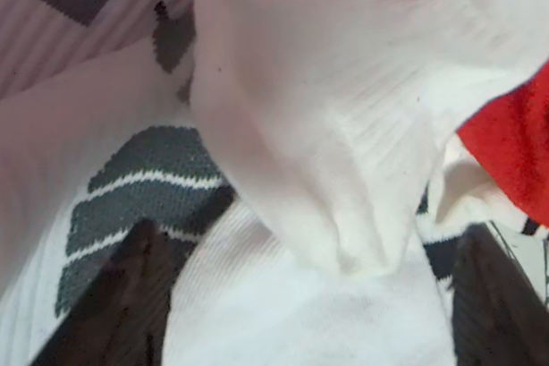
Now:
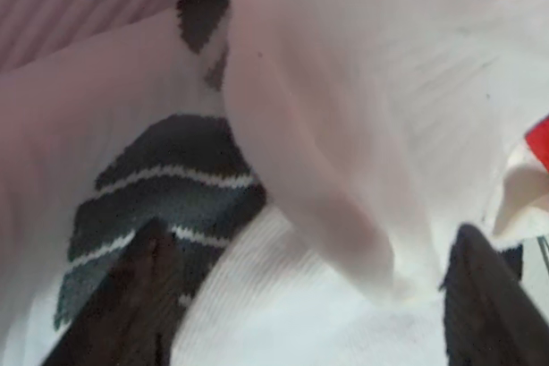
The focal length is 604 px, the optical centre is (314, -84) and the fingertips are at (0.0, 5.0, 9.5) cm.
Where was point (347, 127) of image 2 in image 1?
[298, 130]
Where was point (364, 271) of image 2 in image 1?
[316, 250]
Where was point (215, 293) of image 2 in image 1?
[191, 277]
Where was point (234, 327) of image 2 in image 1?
[209, 305]
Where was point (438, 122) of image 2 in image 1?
[377, 122]
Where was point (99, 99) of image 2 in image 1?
[90, 115]
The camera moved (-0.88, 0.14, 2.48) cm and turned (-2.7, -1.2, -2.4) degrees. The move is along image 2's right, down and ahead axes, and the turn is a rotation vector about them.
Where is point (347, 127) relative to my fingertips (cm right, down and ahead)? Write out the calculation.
In image 1: (298, 130)
Lens distortion: small
With the camera's turn undone = (298, 130) rotated by (2.7, 1.2, 2.4) degrees = (303, 98)
Parallax in x = 303 − 347 = -44 px
Pixels from centre = 303 − 314 = -11 px
Depth = (focal length × move right − pixels from centre × move ahead) ÷ parallax = (604 × (-0.88) − (-11) × 2.48) ÷ (-44) = (-531.52 − (-27.28)) ÷ (-44) = -504.24 ÷ (-44) = 11.5 cm
Right of the camera ≈ 0.6 cm
Down from the camera ≈ 3.8 cm
Offset = (right, down, depth) − fingertips = (0.6, 3.8, 11.5) − (0.0, 5.0, 9.5) = (0.6, -1.2, 2.0) cm
Is that point where the fingertips would close? no
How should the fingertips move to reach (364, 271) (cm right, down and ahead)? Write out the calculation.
In image 1: (316, 250)
Lens distortion: small
With the camera's turn undone = (316, 250) rotated by (2.7, 1.2, 2.4) degrees = (315, 214)
Parallax in y = 214 − 271 = -57 px
Pixels from centre = 214 − (-84) = 298 px
Depth = (focal length × move down − pixels from centre × move ahead) ÷ parallax = (604 × 0.14 − 298 × 2.48) ÷ (-57) = (84.56 − 739.04) ÷ (-57) = -654.48 ÷ (-57) = 11.5 cm
Right of the camera ≈ 1.0 cm
Down from the camera ≈ 6.3 cm
Offset = (right, down, depth) − fingertips = (1.0, 6.3, 11.5) − (0.0, 5.0, 9.5) = (1.0, 1.3, 2.0) cm
Is that point where the fingertips would close? no
